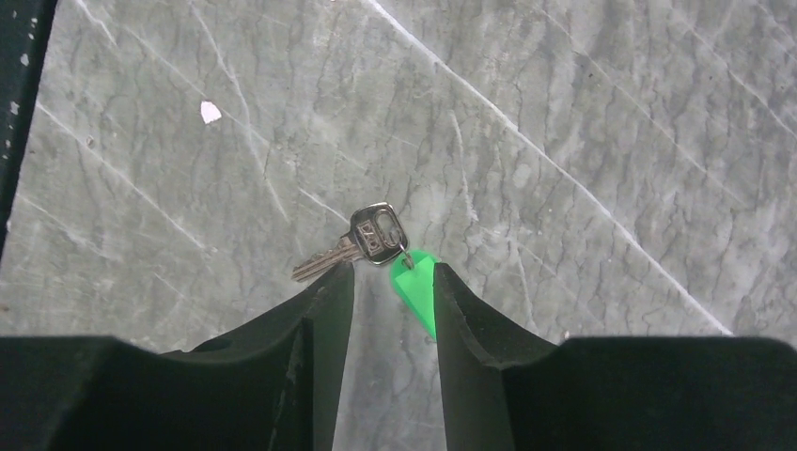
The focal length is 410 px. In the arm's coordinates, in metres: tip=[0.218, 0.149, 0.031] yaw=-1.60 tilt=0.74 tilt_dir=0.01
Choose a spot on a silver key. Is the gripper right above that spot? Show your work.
Silver key: pixel (374, 241)
Spot straight below the gripper: (394, 259)
Error right in the image ≈ -0.008 m
Error up in the image ≈ 0.008 m
Image right, in the arm's axes = (cos(yaw), sin(yaw)) = (cos(-1.60), sin(-1.60)) = (-0.029, -1.000)
Image up, in the arm's axes = (-sin(yaw), cos(yaw)) = (1.000, -0.029)
Move = error right · image right + error up · image up = -0.008 · (-0.029, -1.000) + 0.008 · (1.000, -0.029) = (0.008, 0.008) m
Target = tip + move = (0.218, 0.149) + (0.008, 0.008) = (0.226, 0.157) m
Distance to move = √(0.008² + 0.008²) = 0.011 m
Lined up (within 0.02 m)? 0.011 < 0.02, so yes
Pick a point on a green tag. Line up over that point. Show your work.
Green tag: pixel (414, 279)
Spot straight below the gripper: (394, 259)
Error right in the image ≈ 0.008 m
Error up in the image ≈ -0.009 m
Image right, in the arm's axes = (cos(yaw), sin(yaw)) = (cos(-1.60), sin(-1.60)) = (-0.029, -1.000)
Image up, in the arm's axes = (-sin(yaw), cos(yaw)) = (1.000, -0.029)
Move = error right · image right + error up · image up = 0.008 · (-0.029, -1.000) + (-0.009) · (1.000, -0.029) = (-0.009, -0.008) m
Target = tip + move = (0.218, 0.149) + (-0.009, -0.008) = (0.209, 0.141) m
Distance to move = √((-0.009)² + (-0.008)²) = 0.012 m
Already lined up (within 0.02 m)? 0.012 < 0.02, so yes
